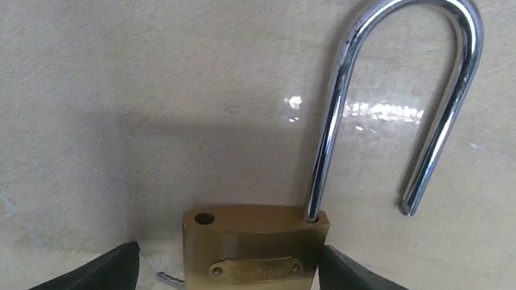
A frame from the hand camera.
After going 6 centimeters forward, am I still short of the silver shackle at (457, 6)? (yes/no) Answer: No
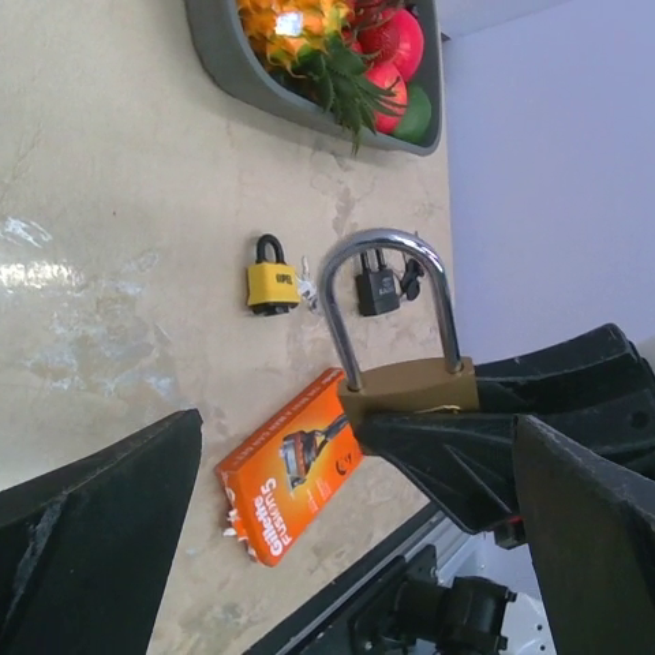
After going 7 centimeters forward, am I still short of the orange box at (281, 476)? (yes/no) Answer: Yes
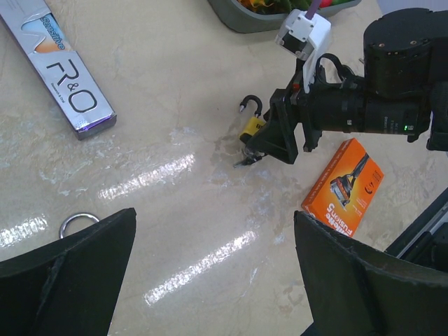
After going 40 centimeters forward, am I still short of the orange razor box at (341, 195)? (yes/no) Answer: No
